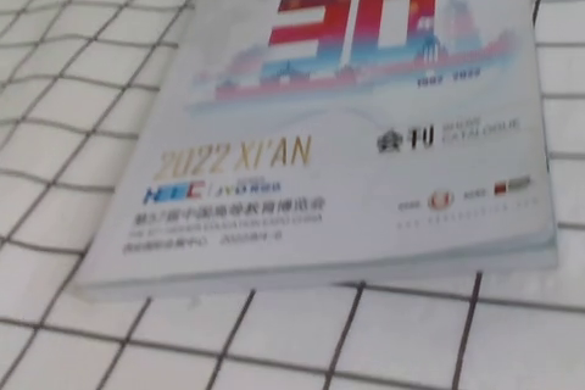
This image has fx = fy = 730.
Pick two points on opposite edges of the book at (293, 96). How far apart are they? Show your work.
Physical size ≈ 22.3 cm
Edge pixels: (151, 109), (537, 76)
Apparent size = √((537 - 151)² + (109 - 76)²) = 387 px
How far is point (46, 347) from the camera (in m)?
0.340
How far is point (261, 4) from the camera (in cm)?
48.2
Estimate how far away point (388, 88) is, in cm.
39.1
